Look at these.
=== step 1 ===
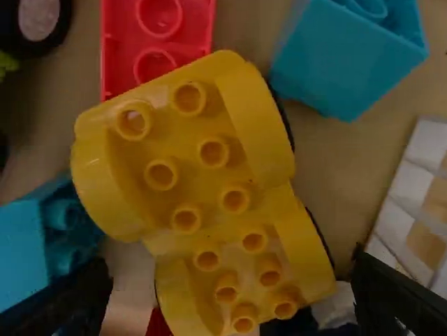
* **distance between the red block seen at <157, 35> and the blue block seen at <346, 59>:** 2.2 inches.
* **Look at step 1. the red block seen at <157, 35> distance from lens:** 3.1 inches.
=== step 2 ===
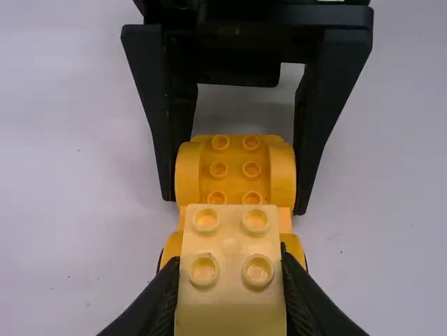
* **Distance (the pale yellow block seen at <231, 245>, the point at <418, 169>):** 5.3 inches.
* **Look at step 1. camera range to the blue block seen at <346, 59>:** 3.1 inches.
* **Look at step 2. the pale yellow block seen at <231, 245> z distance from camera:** 3.4 inches.
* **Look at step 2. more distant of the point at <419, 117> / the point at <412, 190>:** The point at <419, 117>.
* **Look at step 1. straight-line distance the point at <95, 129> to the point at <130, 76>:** 1.0 inches.
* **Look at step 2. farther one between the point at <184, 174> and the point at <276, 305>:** The point at <184, 174>.
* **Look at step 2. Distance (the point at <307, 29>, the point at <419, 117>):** 4.8 inches.
